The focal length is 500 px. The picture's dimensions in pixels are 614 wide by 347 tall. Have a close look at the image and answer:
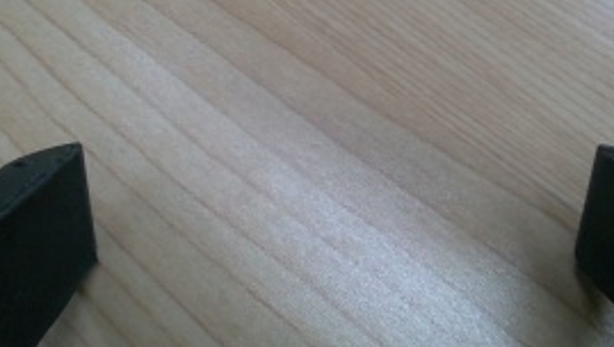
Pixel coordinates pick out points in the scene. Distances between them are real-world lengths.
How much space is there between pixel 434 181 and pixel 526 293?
0.026 metres

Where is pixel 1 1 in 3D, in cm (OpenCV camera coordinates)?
(-7.6, -4.3, 11.8)

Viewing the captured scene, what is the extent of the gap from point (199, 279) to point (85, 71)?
5.5 centimetres

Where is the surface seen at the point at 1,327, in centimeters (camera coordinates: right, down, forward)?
(-3.8, 1.9, 6.1)

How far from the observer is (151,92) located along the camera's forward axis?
109 millimetres

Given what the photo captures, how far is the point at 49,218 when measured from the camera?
0.070 m

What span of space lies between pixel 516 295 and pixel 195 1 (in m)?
0.096

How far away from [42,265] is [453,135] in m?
0.081

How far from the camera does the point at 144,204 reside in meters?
0.099

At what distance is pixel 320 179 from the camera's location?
0.102 m

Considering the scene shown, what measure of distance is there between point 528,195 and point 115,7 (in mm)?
103

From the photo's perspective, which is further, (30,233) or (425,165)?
(425,165)

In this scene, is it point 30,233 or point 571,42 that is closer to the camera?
point 30,233

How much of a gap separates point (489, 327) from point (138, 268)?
0.214 feet

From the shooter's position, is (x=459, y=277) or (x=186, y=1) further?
(x=186, y=1)

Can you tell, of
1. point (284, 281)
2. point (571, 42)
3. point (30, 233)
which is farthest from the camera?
point (571, 42)

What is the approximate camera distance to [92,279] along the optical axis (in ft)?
0.305

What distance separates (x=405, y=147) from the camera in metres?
0.105

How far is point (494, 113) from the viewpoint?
0.358ft

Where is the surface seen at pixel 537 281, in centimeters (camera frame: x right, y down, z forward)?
(4.3, 2.0, 9.5)

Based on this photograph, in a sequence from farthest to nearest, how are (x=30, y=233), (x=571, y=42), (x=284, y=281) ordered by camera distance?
1. (x=571, y=42)
2. (x=284, y=281)
3. (x=30, y=233)

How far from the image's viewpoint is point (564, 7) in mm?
121

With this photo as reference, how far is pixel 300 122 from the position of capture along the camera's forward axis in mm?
107
